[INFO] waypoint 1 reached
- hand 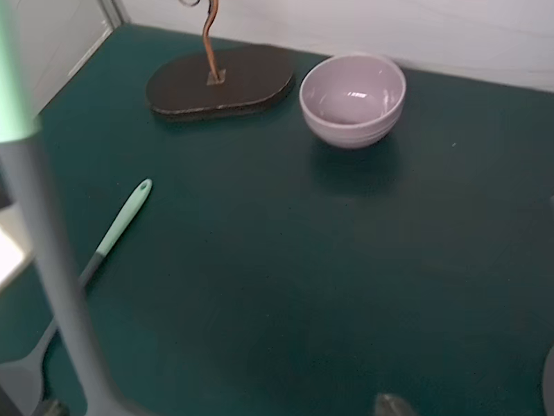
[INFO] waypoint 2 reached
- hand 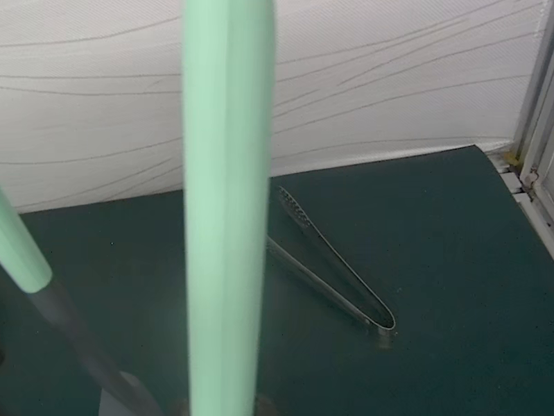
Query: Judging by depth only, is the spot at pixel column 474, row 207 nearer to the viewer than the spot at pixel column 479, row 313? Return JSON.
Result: {"estimate": false}
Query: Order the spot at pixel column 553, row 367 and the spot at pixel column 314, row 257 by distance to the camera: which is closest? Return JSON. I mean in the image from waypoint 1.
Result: {"estimate": "spot at pixel column 553, row 367"}
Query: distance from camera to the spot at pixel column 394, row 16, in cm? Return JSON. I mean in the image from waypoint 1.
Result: {"estimate_cm": 58.4}
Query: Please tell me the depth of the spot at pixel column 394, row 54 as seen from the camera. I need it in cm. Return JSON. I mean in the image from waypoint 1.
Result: {"estimate_cm": 62.5}
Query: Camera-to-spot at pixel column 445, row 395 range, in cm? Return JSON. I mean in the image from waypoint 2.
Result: {"estimate_cm": 42.3}
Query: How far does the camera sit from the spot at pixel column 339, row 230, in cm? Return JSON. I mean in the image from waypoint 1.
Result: {"estimate_cm": 52.1}
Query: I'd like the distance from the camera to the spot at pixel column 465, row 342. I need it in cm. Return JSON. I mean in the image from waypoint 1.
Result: {"estimate_cm": 44.5}
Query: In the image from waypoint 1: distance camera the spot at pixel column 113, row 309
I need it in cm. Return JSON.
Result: {"estimate_cm": 49.8}
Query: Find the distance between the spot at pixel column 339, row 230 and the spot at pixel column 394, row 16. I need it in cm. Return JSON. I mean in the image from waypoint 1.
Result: {"estimate_cm": 26.3}
